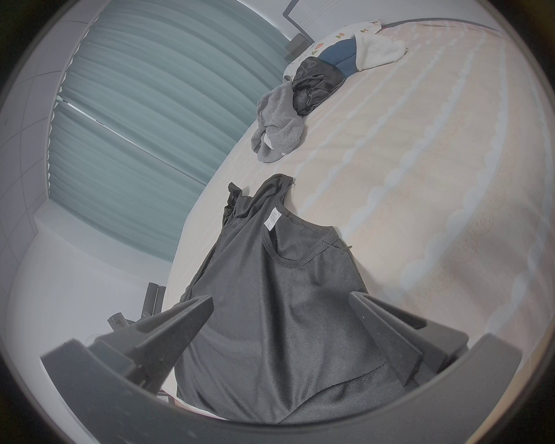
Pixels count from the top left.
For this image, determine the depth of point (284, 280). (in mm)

about 178 millimetres

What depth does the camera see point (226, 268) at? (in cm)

about 29.6 centimetres

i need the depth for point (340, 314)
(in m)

about 0.109 metres

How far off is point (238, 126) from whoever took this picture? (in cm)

about 127.6 centimetres

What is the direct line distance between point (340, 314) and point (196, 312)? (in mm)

about 110 millimetres

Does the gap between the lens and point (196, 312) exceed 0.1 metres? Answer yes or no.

no

